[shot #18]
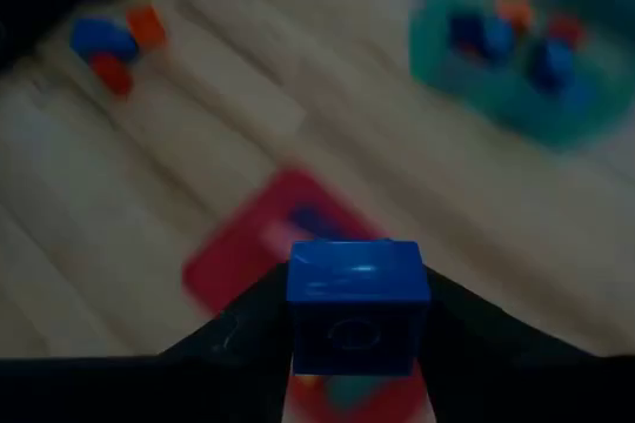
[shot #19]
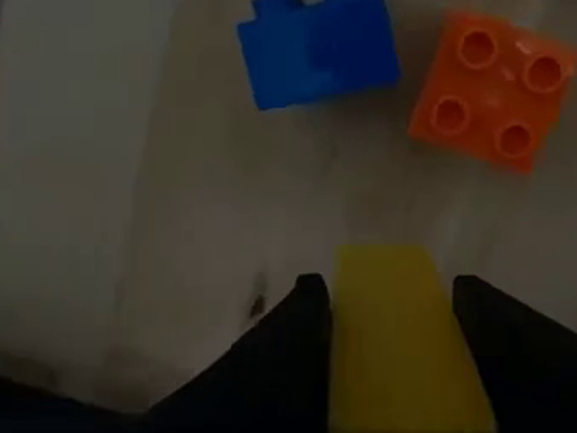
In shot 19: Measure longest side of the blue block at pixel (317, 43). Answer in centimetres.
~3.1 centimeters
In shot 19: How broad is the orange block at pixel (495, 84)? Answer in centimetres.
~3.1 centimeters
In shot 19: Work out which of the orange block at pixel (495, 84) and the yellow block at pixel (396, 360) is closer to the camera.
The yellow block
